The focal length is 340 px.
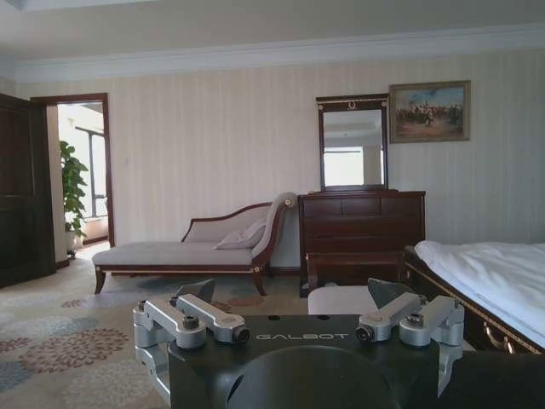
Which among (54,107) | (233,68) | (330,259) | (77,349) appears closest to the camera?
(330,259)

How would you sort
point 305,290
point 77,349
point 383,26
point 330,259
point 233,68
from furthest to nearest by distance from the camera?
point 233,68 → point 383,26 → point 305,290 → point 77,349 → point 330,259

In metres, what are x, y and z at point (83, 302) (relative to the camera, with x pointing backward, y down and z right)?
(-2.837, 0.795, -1.621)

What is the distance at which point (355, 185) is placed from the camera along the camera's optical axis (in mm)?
3526

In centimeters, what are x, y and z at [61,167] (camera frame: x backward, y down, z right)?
(-415.6, -52.1, -264.1)

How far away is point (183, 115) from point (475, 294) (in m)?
3.35

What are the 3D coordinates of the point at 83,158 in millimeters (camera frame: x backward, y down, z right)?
(-4425, -678, -2516)

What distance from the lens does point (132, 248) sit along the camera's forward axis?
10.562 feet

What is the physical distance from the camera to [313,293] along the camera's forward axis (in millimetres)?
1567

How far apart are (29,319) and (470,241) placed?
4013 millimetres

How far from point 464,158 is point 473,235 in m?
0.80

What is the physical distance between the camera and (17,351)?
1.99 m

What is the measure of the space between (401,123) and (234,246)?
2124 millimetres

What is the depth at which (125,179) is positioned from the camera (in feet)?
12.24

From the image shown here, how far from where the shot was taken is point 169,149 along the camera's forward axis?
3684mm

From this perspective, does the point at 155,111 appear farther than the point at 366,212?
Yes

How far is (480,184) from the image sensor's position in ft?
11.31

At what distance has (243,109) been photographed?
3.61 metres

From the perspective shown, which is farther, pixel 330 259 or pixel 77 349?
pixel 77 349

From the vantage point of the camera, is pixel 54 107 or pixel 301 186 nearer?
pixel 301 186

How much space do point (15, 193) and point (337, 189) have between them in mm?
3355

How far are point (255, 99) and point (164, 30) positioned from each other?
1.07 metres

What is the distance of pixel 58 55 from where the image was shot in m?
3.62
